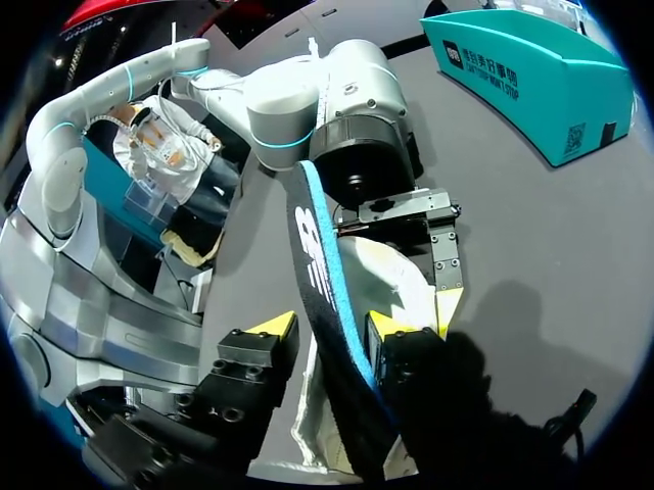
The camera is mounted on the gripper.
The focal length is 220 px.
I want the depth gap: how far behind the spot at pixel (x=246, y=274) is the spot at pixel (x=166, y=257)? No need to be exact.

55 centimeters

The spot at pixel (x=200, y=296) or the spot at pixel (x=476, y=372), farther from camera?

the spot at pixel (x=200, y=296)

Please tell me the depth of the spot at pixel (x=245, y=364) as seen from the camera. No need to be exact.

7 centimeters

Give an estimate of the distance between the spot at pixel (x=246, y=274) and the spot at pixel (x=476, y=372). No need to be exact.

35 centimeters

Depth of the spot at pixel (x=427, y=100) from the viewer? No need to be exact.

32 centimeters

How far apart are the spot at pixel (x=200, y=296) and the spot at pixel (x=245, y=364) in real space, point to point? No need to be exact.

101 centimeters

